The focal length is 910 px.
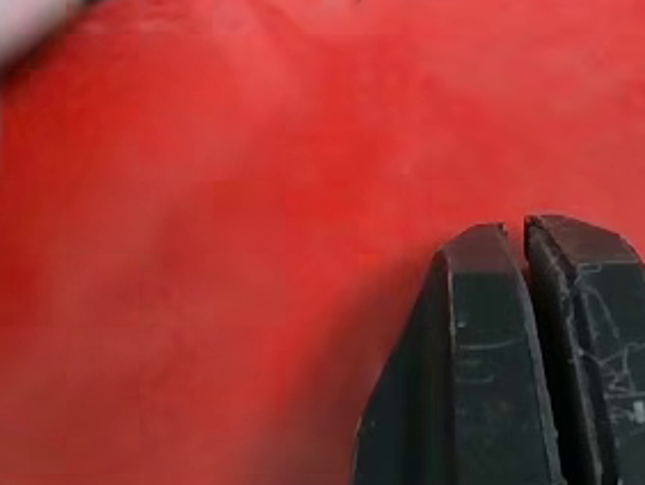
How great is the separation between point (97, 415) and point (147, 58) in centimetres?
5.2

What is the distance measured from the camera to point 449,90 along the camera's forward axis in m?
0.123

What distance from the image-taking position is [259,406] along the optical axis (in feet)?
0.329

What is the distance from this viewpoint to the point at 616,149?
0.378ft

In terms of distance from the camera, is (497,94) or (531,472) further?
(497,94)

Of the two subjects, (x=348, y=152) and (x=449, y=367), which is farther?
(x=348, y=152)

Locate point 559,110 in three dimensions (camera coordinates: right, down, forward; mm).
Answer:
(32, -18, 120)

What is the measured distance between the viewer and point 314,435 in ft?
0.322

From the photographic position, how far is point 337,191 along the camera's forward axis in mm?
116

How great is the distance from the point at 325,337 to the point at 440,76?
0.043 meters

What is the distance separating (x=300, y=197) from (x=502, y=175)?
0.026 meters

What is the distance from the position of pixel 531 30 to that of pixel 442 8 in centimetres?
1.4

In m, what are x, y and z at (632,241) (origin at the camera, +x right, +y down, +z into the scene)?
(0.038, 0.000, 0.107)

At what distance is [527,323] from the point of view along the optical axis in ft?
0.240

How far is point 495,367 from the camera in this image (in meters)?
0.069

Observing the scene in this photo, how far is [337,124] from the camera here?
0.399ft

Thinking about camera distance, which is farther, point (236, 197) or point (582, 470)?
point (236, 197)

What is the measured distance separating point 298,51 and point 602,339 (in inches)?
2.88

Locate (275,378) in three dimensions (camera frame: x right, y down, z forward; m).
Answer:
(-0.005, 0.015, 0.102)

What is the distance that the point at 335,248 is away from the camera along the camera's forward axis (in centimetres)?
11.1
